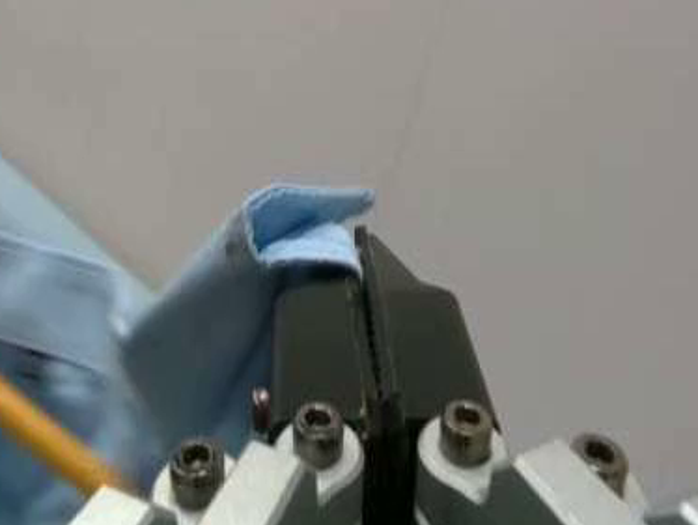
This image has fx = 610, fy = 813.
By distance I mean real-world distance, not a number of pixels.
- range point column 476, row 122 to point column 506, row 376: 7.6in.
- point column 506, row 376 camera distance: 23.7in.
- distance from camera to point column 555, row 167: 23.3in.
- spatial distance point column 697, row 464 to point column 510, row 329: 6.8in.
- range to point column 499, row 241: 24.2in.
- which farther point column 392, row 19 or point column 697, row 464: Point column 392, row 19.
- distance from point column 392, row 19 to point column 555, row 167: 8.6in.
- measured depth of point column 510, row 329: 23.8in.
